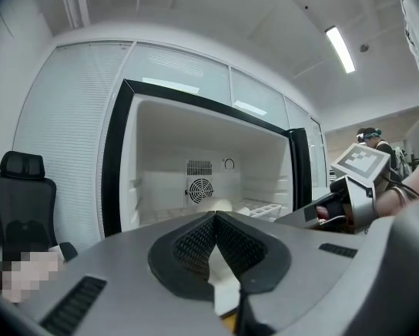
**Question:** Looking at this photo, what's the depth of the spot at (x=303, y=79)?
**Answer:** 74.4 in

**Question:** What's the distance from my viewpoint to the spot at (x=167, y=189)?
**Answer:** 12.4 in

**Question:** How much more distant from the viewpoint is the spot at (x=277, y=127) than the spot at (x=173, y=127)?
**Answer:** 2.3 in

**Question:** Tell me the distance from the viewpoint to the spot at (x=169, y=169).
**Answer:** 12.6 in

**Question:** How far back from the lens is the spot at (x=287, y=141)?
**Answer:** 10.8 in

